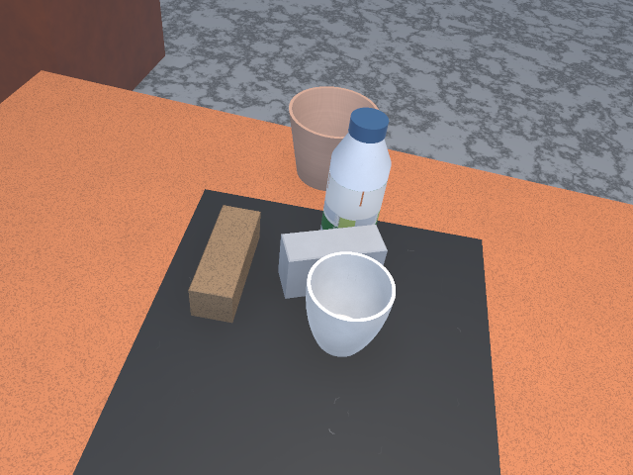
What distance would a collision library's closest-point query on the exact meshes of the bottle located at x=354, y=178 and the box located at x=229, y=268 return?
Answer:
about 5.6 centimetres
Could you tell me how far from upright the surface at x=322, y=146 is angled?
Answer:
about 10°
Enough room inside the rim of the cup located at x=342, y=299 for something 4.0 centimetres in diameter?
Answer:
yes
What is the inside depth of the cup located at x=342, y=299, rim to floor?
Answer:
about 6.1 centimetres
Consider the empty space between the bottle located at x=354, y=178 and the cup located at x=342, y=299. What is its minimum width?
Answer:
about 5.4 centimetres
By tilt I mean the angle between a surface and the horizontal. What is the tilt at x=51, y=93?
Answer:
about 0°
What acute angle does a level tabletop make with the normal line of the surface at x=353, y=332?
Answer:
about 3°
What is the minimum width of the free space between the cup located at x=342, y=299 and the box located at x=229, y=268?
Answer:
about 5.6 centimetres
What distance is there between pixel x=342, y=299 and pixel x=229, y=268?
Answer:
about 9.4 centimetres
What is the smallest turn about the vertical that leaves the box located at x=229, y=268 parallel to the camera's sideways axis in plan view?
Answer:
about 81°
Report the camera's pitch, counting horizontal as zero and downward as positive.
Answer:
about 46°
